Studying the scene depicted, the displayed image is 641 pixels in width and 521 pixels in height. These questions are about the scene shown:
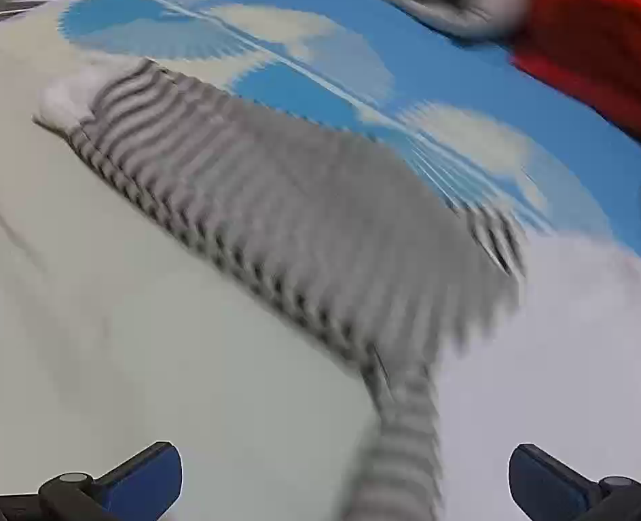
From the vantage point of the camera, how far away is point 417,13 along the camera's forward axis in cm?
77.1

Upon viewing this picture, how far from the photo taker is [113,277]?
0.958 feet

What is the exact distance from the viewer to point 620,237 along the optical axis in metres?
0.488

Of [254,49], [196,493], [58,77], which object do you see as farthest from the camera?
[254,49]

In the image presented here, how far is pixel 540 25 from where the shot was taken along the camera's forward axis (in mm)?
752

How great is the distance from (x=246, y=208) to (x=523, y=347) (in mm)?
207

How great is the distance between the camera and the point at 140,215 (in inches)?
12.99

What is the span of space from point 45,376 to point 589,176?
1.969 ft

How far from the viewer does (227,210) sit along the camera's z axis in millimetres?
334

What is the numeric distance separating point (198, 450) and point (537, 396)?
206 mm

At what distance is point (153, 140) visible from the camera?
360 millimetres

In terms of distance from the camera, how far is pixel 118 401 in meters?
0.240

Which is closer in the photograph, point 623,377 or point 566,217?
point 623,377

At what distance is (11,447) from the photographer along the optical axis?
20.8 centimetres

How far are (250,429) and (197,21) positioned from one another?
20.08 inches

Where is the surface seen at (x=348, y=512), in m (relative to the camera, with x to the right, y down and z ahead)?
(0.013, 0.124, 0.229)

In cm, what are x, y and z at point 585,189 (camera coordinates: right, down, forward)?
(30.7, -9.1, 53.3)

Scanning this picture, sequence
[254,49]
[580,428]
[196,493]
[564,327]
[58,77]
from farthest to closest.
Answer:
[254,49]
[58,77]
[564,327]
[580,428]
[196,493]

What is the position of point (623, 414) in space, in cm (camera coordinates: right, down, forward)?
(20.6, 9.9, 28.8)

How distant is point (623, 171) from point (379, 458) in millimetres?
588

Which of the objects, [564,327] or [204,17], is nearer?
[564,327]

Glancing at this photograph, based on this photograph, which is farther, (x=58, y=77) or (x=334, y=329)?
(x=58, y=77)

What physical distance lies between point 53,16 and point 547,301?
0.626 metres
